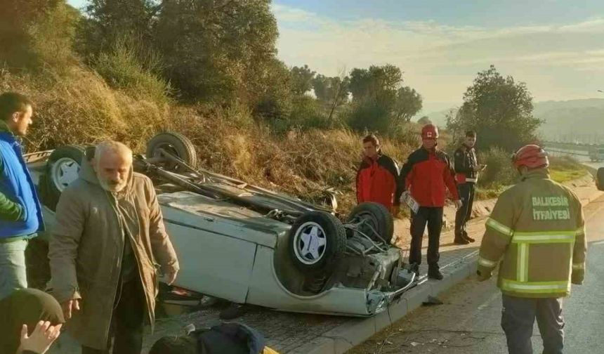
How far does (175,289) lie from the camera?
537 cm

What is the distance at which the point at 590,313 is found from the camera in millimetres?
6355

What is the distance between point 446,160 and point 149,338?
13.8 ft

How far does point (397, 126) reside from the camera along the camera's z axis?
22.0m

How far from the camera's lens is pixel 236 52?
59.0 ft

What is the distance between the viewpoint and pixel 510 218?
12.3 ft

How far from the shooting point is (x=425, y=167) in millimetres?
7207

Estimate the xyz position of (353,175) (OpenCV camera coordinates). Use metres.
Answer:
(1.23, -0.04, 14.03)

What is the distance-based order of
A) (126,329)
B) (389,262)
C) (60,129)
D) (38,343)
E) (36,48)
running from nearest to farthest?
1. (38,343)
2. (126,329)
3. (389,262)
4. (60,129)
5. (36,48)

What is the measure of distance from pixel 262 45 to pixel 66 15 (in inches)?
272

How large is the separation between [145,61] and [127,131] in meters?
4.54

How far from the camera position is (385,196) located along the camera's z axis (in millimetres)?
7285

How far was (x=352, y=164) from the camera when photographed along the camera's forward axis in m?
14.7

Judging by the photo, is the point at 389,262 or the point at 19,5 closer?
the point at 389,262

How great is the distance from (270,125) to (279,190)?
5613 mm

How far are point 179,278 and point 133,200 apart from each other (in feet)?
6.42

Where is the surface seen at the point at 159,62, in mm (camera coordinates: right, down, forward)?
(-3661, -2956, 15109)

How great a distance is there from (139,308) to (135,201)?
667 mm

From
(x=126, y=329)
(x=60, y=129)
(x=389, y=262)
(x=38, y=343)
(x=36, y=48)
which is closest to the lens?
(x=38, y=343)

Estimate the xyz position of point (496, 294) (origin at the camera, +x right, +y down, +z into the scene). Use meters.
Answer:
(2.42, 1.46, 7.30)

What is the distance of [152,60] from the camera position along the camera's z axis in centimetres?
1425

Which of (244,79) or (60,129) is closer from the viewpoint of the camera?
(60,129)

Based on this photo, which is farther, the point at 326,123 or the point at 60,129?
the point at 326,123
